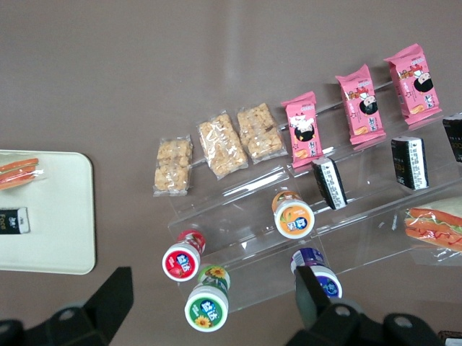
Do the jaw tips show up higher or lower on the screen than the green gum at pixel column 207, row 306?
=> Higher
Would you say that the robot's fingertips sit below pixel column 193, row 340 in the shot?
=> No
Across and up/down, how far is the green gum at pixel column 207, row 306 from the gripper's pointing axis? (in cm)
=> Left: 2.5cm and down: 14.0cm
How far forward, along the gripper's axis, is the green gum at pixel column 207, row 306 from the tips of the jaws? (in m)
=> 0.180m
